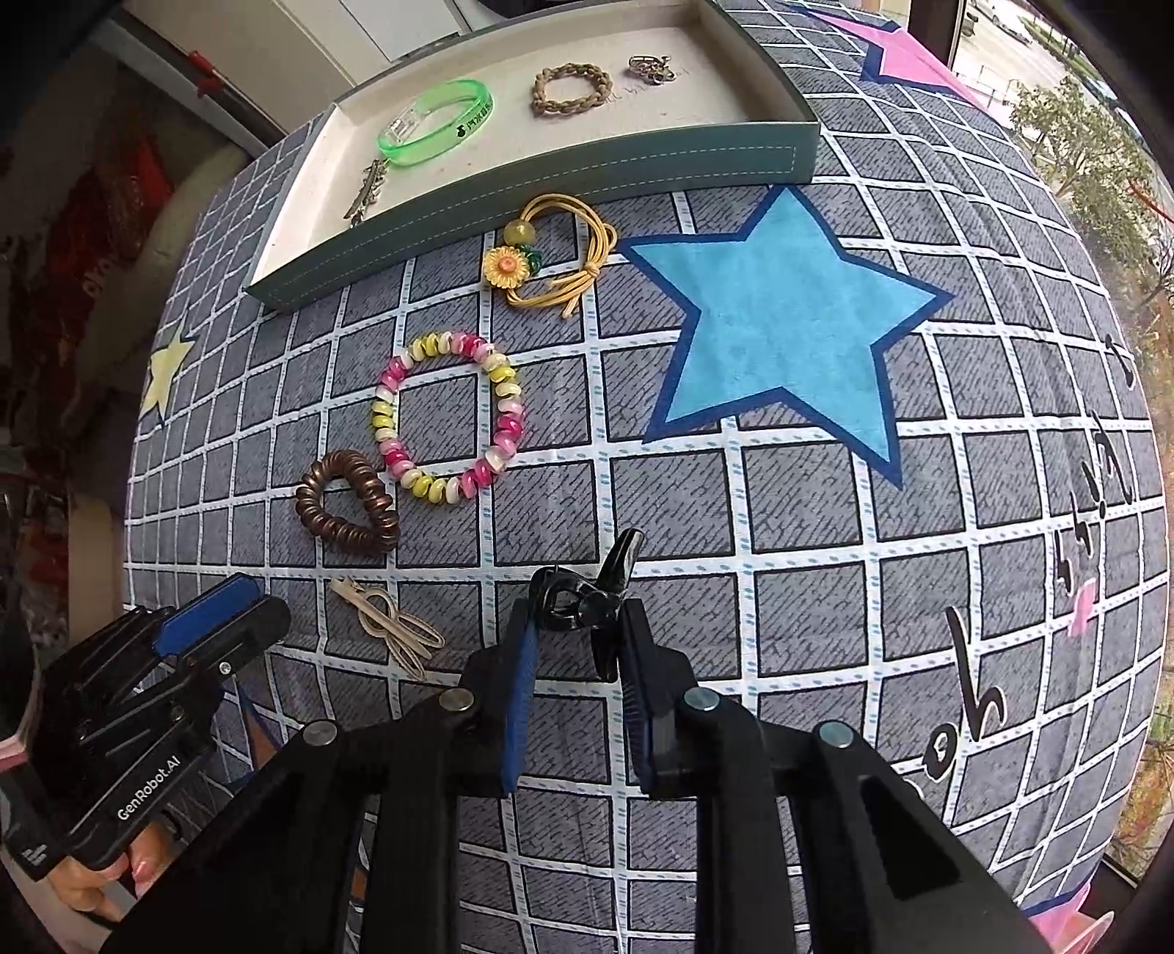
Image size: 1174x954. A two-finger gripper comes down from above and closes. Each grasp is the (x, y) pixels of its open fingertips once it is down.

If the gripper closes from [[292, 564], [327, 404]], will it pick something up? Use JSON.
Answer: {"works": false, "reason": "slips"}

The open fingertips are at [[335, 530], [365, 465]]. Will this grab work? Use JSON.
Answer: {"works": false, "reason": "too_narrow"}

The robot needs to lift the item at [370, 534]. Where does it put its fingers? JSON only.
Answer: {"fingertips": [[336, 571], [380, 431]]}

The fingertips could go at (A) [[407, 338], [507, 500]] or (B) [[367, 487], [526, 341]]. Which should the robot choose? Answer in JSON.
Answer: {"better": "A", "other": "blocked"}

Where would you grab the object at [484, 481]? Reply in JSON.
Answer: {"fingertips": [[422, 330], [466, 522]]}

